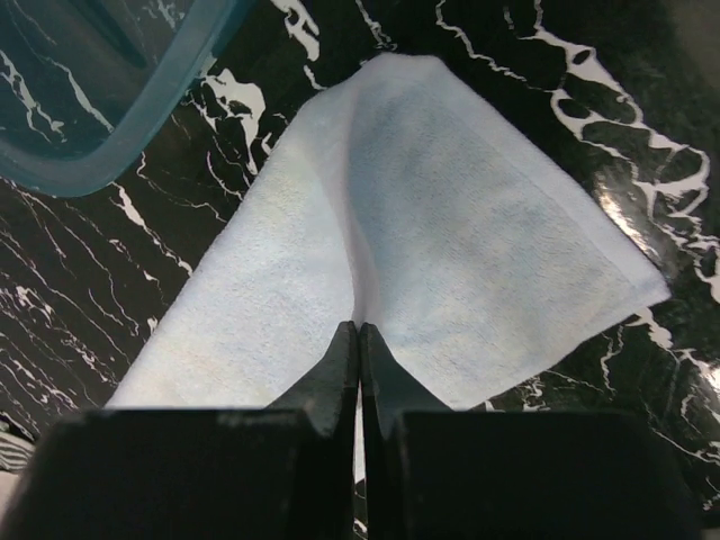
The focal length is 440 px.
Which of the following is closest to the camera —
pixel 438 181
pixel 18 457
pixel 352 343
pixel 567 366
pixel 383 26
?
pixel 352 343

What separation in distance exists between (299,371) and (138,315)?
0.494 ft

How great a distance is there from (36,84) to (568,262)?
339 millimetres

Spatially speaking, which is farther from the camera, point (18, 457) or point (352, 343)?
point (18, 457)

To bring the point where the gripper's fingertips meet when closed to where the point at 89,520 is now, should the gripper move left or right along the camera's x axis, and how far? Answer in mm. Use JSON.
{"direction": "left", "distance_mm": 17}

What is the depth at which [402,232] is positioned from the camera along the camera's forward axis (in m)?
0.236

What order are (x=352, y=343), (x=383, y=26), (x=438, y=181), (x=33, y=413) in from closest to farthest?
(x=352, y=343), (x=383, y=26), (x=438, y=181), (x=33, y=413)

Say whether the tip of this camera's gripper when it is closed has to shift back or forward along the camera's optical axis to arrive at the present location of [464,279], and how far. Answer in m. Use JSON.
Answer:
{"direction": "forward", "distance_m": 0.088}

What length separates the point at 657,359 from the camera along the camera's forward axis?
224mm

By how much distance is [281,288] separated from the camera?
27.9cm

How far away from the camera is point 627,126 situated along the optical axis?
0.597 ft

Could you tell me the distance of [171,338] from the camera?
0.331 metres

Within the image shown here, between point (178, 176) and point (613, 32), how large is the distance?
241mm

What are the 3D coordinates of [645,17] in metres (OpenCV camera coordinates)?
(0.106, -0.097, 0.164)

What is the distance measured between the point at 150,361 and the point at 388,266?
0.227 metres

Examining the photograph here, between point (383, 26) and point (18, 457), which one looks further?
point (18, 457)

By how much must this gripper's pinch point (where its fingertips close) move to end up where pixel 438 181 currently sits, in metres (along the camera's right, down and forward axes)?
(0.038, -0.066, 0.069)

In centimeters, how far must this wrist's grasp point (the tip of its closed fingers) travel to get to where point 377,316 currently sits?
11.1

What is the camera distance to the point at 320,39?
0.208 metres

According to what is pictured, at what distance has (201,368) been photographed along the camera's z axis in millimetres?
345

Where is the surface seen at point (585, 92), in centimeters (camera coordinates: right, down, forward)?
(9.2, -7.6, 18.1)

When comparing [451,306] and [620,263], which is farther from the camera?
[451,306]

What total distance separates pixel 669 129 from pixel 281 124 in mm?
180

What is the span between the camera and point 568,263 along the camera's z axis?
21.5 centimetres

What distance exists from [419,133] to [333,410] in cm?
16.5

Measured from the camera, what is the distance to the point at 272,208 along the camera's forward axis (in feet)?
0.830

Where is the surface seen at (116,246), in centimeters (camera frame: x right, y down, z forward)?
(-18.5, -2.1, 32.6)
